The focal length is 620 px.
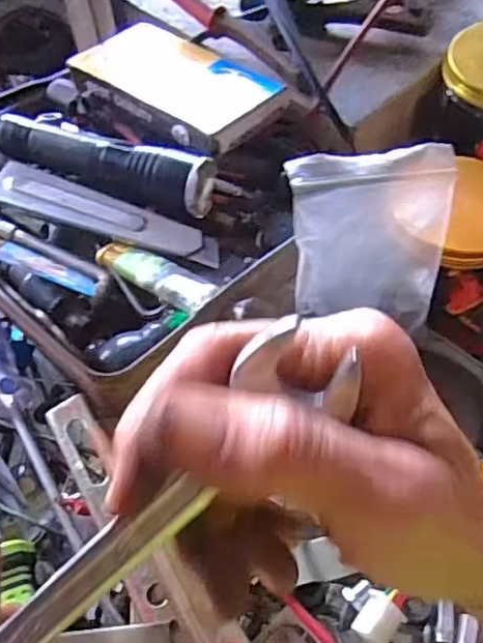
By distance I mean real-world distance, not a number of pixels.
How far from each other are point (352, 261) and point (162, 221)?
11.7cm

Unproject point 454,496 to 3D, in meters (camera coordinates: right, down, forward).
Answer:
(0.051, 0.042, 0.146)

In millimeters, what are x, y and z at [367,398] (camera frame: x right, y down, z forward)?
(30, 18, 147)

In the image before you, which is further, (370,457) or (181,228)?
(181,228)

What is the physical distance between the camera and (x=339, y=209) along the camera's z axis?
1.112 feet

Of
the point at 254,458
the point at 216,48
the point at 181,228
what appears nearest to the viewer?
the point at 254,458

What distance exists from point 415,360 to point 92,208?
0.923 feet

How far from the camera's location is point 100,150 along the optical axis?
15.20 inches

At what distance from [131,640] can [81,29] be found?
45.2 centimetres

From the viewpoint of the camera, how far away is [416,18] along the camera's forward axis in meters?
0.434

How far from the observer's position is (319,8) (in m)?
0.462

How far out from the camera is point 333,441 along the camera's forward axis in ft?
0.440

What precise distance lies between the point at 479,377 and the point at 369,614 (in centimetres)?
15.7

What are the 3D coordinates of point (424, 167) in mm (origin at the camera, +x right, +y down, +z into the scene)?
(100, -84, 345)

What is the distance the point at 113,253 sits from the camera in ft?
1.225

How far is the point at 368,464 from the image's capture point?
13.3 cm

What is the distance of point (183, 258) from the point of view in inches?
14.36

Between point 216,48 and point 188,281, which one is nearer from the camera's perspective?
point 188,281

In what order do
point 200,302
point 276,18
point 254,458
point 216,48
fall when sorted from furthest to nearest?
point 216,48, point 276,18, point 200,302, point 254,458

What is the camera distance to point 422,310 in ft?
1.184

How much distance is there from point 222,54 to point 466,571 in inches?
16.23

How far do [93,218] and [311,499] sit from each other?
293 millimetres

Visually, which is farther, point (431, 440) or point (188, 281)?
point (188, 281)
